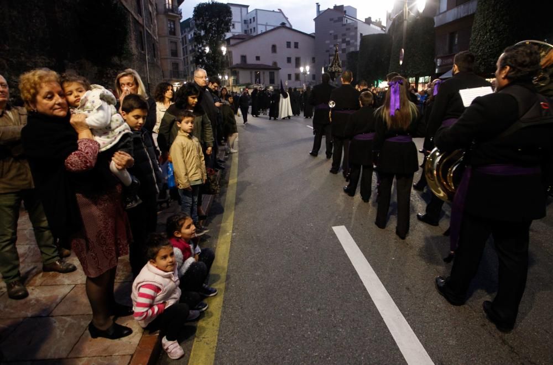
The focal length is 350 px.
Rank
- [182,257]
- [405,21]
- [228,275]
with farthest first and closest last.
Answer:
[405,21]
[228,275]
[182,257]

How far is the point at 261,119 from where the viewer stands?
22484 mm

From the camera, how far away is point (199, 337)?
272 centimetres

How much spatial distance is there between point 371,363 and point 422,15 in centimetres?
3261

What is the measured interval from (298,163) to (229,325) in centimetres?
615

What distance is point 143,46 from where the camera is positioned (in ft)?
96.9

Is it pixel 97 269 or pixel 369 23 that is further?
pixel 369 23

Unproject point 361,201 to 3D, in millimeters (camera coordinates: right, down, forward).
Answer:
(1415, 318, 5855)

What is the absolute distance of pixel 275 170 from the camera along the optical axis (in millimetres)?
8133

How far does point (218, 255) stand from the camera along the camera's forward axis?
400cm

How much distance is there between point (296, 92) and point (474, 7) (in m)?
13.8

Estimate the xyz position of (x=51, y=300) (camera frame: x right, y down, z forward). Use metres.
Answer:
(-1.93, 1.01, 3.02)

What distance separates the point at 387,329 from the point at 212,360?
1345mm

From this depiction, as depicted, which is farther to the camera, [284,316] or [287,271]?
[287,271]

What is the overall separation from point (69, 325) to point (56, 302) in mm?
435

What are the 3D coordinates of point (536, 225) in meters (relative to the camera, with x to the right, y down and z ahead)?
(3.43, 0.57, 4.64)

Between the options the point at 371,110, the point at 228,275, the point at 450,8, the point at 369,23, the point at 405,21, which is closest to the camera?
the point at 228,275

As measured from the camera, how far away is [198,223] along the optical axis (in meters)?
4.61

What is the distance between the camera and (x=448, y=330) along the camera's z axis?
2.70 meters

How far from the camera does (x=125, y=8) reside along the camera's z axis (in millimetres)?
23703

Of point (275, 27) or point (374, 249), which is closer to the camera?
point (374, 249)

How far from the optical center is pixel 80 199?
228cm

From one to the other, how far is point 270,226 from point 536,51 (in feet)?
11.2
